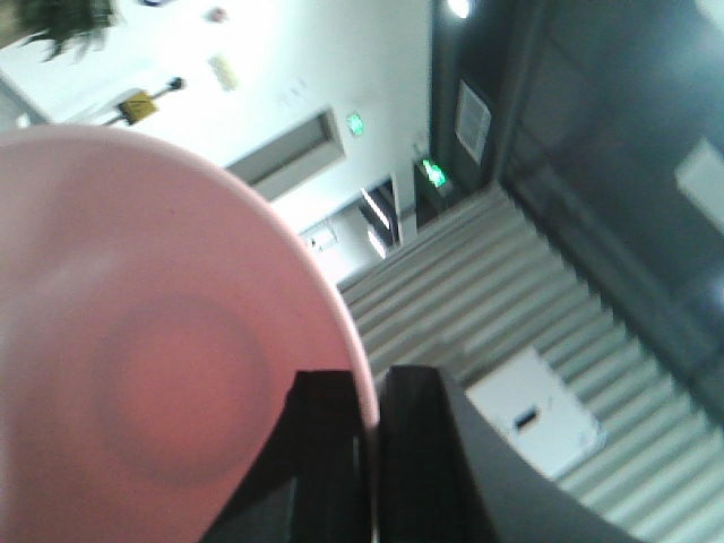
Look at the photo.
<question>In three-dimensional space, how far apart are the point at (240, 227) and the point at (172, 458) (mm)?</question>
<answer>88</answer>
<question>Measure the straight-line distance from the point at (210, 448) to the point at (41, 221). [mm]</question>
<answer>90</answer>
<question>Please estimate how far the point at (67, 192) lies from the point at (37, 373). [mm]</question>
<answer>66</answer>
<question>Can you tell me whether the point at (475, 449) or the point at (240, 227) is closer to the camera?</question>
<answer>point at (475, 449)</answer>
